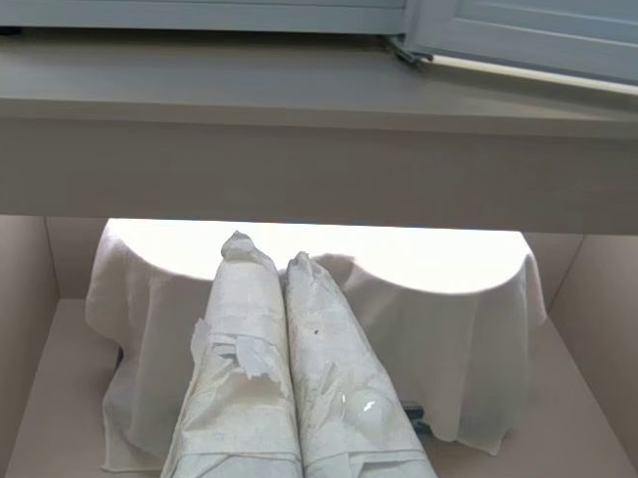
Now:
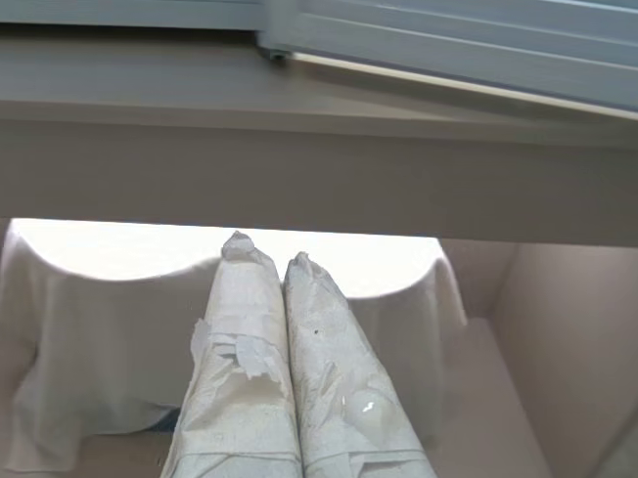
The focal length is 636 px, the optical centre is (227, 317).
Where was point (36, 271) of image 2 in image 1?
[136, 272]
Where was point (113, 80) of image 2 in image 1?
[268, 84]
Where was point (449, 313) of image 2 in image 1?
[534, 307]
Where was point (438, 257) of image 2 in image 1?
[527, 252]
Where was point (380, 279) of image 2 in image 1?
[477, 274]
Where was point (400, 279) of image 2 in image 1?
[497, 273]
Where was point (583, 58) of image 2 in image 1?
out of view
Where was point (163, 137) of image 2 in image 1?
[320, 138]
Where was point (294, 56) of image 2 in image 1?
[431, 59]
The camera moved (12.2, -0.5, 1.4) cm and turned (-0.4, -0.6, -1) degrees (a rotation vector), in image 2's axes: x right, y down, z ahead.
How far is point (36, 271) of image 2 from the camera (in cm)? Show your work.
Same point in image 1: (136, 272)
Lens distortion: small
With the camera's turn undone = (136, 272) rotated by (0.4, 0.6, 1) degrees = (144, 266)
Shift in x = 144 − 36 = 108 px
Pixels from centre = 144 − 227 = -83 px
Depth = (focal length × move right − pixels from centre × move ahead) ÷ shift = (636 × 12.2 − (-83) × 1.4) ÷ 108 = (7759.2 − (-116.2)) ÷ 108 = 7875.4 ÷ 108 = 72.9 cm
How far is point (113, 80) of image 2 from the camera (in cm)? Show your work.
Same point in image 1: (268, 84)
Lens distortion: small
With the camera's turn undone = (268, 84) rotated by (0.4, 0.6, 1) degrees = (279, 80)
Shift in x = 279 − 113 = 166 px
Pixels from centre = 279 − 227 = 52 px
Depth = (focal length × move right − pixels from centre × move ahead) ÷ shift = (636 × 12.2 − 52 × 1.4) ÷ 166 = (7759.2 − 72.8) ÷ 166 = 7686.4 ÷ 166 = 46.3 cm
